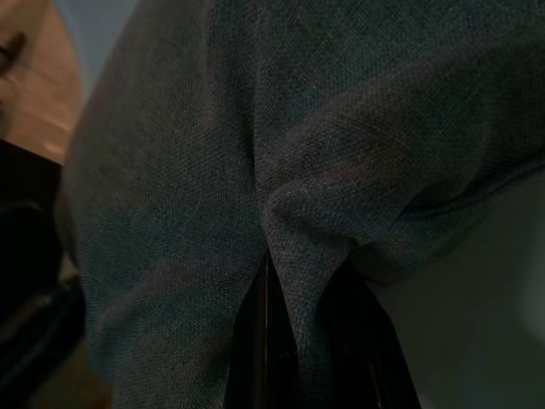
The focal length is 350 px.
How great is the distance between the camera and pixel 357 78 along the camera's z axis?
73mm

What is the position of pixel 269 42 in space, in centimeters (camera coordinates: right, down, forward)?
(-0.1, -3.8, 8.3)

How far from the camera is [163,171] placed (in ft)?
0.348

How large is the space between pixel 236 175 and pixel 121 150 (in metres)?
0.049

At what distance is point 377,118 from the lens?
6.3cm

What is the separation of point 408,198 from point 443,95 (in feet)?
0.064

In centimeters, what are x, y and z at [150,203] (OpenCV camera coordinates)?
(-3.9, 0.1, 11.0)

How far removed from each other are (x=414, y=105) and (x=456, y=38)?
0.052 ft

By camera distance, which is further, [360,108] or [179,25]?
[179,25]

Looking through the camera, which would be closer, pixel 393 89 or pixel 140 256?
pixel 393 89

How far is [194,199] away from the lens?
0.333 ft

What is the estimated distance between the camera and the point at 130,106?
0.119m

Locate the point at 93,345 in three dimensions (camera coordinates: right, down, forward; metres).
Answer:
(-0.066, 0.053, 0.125)

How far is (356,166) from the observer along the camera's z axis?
6.4 cm

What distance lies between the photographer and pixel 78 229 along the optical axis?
0.432 feet

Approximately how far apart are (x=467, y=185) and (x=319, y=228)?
0.032m

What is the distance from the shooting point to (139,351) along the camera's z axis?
0.106 meters

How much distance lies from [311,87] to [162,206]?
0.192ft

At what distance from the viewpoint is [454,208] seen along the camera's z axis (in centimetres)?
7.2

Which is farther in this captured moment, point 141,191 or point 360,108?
point 141,191

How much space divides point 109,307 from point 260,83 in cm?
9.3
